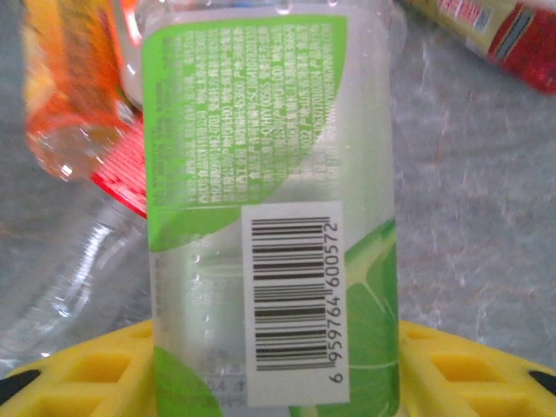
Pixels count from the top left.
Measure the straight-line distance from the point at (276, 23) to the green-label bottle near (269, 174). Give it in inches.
1.1 inches.

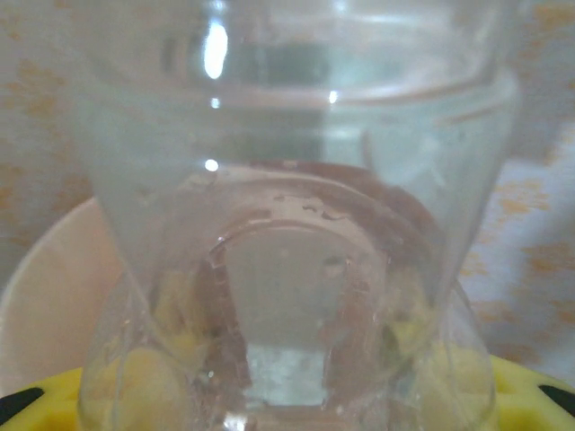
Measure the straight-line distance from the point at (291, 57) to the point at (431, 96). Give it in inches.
4.2 inches.

